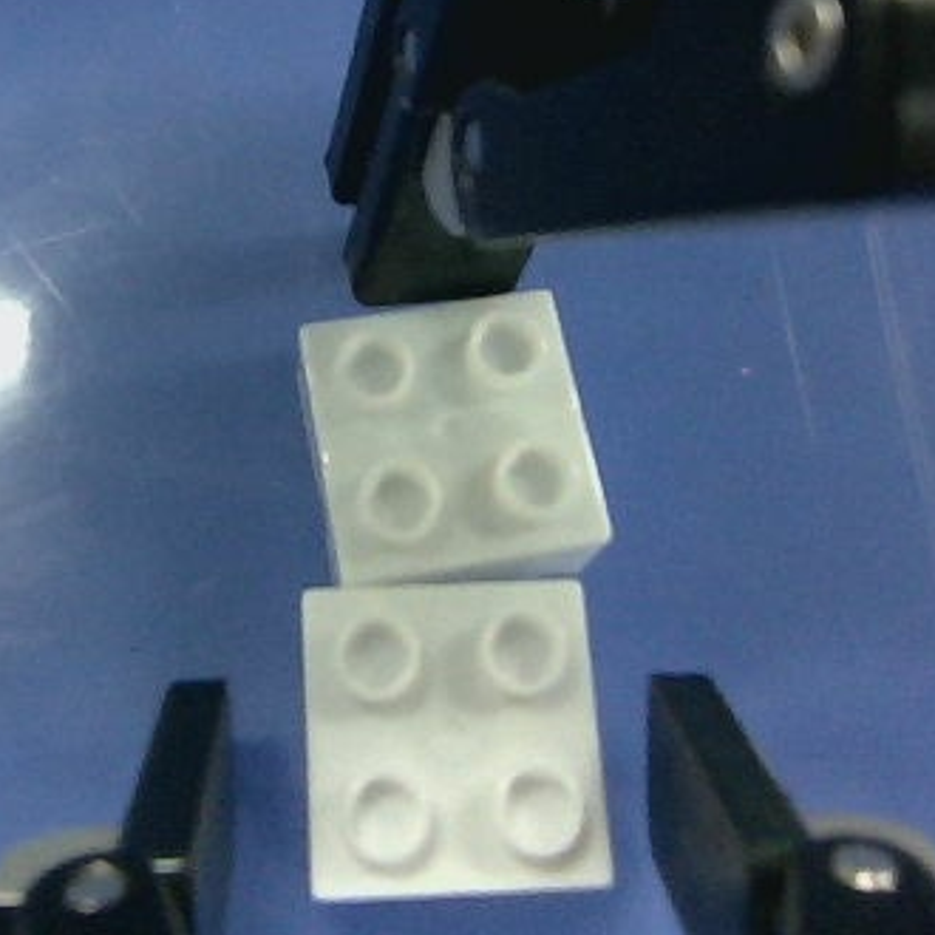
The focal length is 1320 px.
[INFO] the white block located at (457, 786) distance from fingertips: 0.02 m
